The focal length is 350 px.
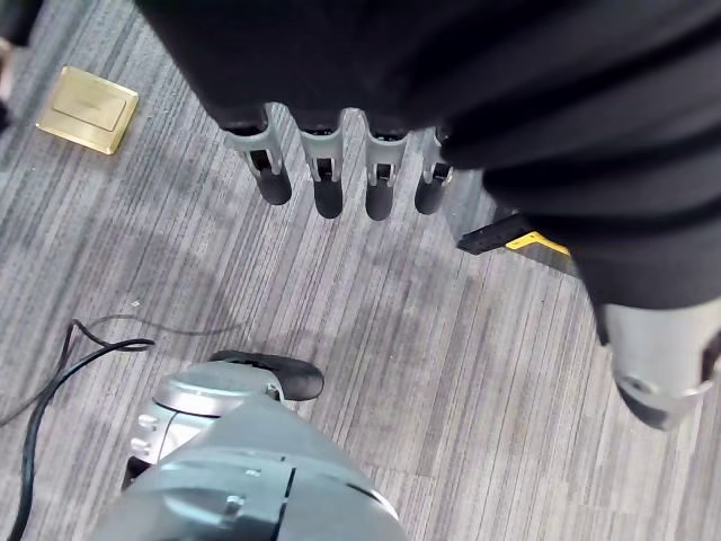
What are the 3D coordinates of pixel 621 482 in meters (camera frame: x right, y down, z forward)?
(0.571, 0.434, 0.788)

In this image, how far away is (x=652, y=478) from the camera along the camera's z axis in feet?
2.675

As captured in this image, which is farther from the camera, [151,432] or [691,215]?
[151,432]

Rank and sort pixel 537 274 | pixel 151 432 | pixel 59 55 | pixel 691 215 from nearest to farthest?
pixel 691 215 < pixel 151 432 < pixel 59 55 < pixel 537 274

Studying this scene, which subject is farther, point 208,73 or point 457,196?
point 457,196

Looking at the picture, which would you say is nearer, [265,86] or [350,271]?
[265,86]

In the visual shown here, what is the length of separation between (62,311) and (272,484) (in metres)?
0.607

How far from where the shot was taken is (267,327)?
600 mm

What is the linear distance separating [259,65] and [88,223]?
0.624 metres

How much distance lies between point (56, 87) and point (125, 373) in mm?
452

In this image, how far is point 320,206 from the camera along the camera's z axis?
0.184m

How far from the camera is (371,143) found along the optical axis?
0.447 feet

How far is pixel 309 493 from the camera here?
10.7 centimetres

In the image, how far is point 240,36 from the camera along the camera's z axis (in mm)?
68

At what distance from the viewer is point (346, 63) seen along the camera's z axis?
2.69 inches

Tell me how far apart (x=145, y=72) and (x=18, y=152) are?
22.6 cm

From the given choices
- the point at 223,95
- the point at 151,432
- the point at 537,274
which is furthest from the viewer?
the point at 537,274

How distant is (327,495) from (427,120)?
10.8 cm

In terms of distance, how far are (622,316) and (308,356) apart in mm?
558

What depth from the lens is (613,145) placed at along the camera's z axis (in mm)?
59

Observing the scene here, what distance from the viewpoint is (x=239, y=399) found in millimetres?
259

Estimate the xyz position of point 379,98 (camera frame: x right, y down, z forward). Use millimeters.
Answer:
(2, -40, 74)

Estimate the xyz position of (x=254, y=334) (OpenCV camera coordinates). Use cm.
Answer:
(-19.3, 7.4, 59.5)
